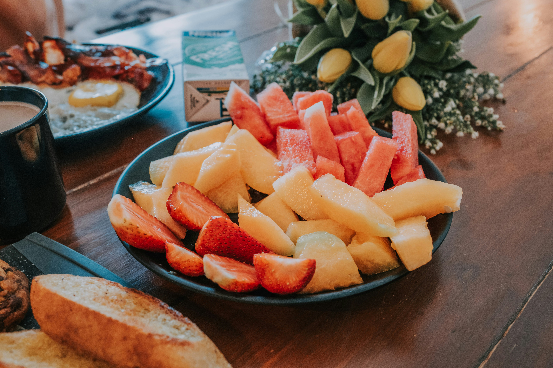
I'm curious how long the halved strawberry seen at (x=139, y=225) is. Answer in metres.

Somewhere around 0.056 metres.

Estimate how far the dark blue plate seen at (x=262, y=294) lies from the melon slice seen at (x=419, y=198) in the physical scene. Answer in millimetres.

129 millimetres

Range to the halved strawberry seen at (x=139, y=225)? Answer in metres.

Roughly 0.325 metres from the viewpoint.

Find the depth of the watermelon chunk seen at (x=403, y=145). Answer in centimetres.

Maybe 41.6 centimetres.

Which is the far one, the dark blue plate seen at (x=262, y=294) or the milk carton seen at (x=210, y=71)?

The milk carton is the farther one.

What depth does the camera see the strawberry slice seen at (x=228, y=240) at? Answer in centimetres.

The strawberry slice seen at (x=228, y=240) sits about 32.6 centimetres away.

